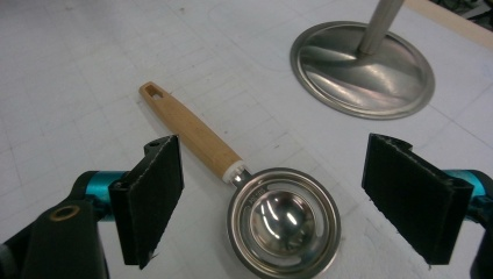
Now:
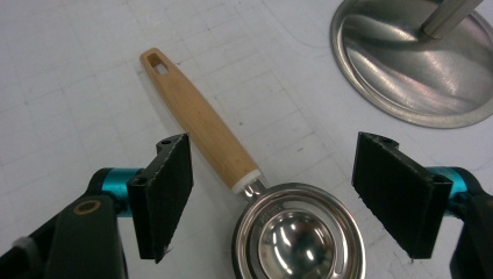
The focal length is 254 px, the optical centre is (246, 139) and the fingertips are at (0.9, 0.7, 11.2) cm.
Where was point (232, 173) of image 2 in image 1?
[222, 164]
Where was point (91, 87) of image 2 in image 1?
[98, 117]
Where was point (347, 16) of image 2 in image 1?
[301, 48]
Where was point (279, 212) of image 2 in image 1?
[264, 193]
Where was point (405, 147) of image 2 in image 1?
[363, 136]
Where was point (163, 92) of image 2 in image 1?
[160, 112]
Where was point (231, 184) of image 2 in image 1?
[221, 173]
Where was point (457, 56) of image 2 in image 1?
[388, 65]
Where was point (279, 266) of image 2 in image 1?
[268, 233]
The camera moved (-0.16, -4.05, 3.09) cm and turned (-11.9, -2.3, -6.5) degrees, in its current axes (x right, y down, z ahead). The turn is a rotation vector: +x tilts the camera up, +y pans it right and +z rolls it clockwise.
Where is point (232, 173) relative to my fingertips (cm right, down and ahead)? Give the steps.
Match in image 1: (222, 164)
Lens distortion: small
With the camera's turn undone = (222, 164) rotated by (11.9, 2.3, 6.5) degrees = (233, 109)
Shift in y = 109 - 173 = -64 px
Pixels from centre = 109 - 139 = -30 px
Depth = (focal length * move down - pixels from centre * move ahead) / shift = (254 * (-4.05) - (-30) * 3.09) / (-64) = (-1028.7 - (-92.7)) / (-64) = -936 / (-64) = 14.6 cm
Right of the camera = (x - centre x) * depth / focal length = (232 - 246) * 14.6 / 254 = -0.8 cm
Down from the camera = (y - centre y) * depth / focal length = (173 - 139) * 14.6 / 254 = 2.0 cm
Offset = (right, down, depth) - fingertips = (-0.8, 2.0, 14.6) - (0.9, 0.7, 11.2) = (-1.7, 1.3, 3.4) cm
Between the fingers? no
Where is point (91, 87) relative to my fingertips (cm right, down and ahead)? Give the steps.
Match in image 1: (98, 117)
Lens distortion: small
With the camera's turn undone = (98, 117) rotated by (11.9, 2.3, 6.5) degrees = (111, 46)
Shift in y = 46 - 87 = -41 px
Pixels from centre = 46 - 139 = -93 px
Depth = (focal length * move down - pixels from centre * move ahead) / shift = (254 * (-4.05) - (-93) * 3.09) / (-41) = (-1028.7 - (-287.37)) / (-41) = -741.33 / (-41) = 18.1 cm
Right of the camera ~ -11.2 cm
Down from the camera ~ -3.7 cm
Offset = (right, down, depth) - fingertips = (-11.2, -3.7, 18.1) - (0.9, 0.7, 11.2) = (-12.1, -4.4, 6.9) cm
Between the fingers? no
